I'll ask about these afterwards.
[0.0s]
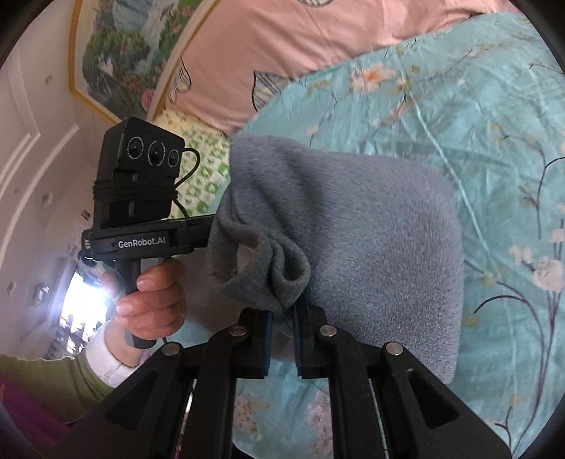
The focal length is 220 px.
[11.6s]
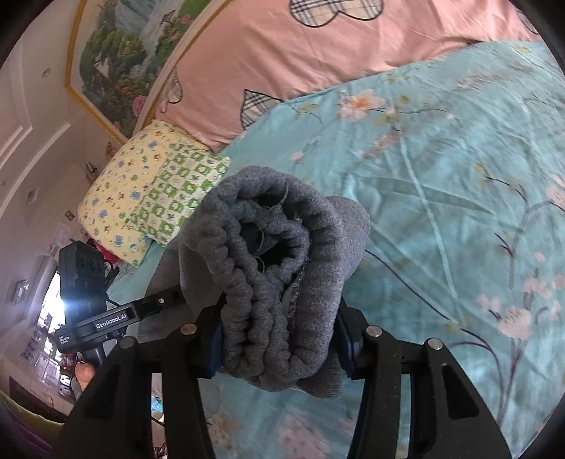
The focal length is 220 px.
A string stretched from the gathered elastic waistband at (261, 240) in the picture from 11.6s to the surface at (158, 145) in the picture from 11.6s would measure 78.5 cm.
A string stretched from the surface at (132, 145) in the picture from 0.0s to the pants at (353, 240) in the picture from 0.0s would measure 15.9 cm.
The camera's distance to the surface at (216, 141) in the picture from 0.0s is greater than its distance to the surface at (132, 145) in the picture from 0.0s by 52.2 cm.
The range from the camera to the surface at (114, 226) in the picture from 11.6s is 57.3 cm.
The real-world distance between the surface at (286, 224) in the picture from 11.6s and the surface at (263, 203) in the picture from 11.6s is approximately 1.3 cm.
